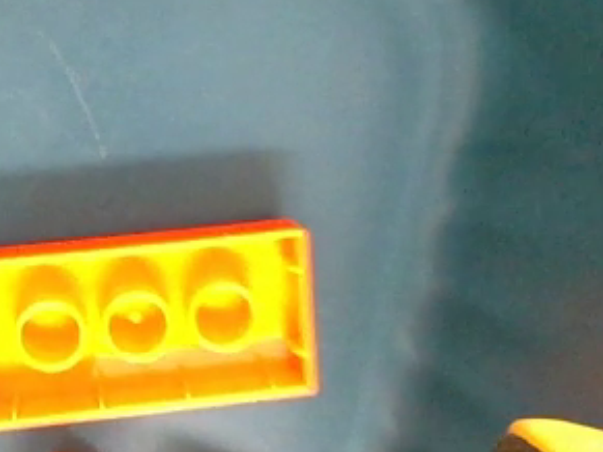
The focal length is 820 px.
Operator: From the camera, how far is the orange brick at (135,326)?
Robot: approx. 0.152m
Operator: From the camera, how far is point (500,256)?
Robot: approx. 0.152m
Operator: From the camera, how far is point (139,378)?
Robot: approx. 0.154m
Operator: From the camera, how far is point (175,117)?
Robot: approx. 0.156m
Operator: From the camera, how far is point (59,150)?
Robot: approx. 0.152m
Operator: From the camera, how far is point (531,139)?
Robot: approx. 0.146m
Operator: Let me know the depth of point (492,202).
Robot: approx. 0.155m
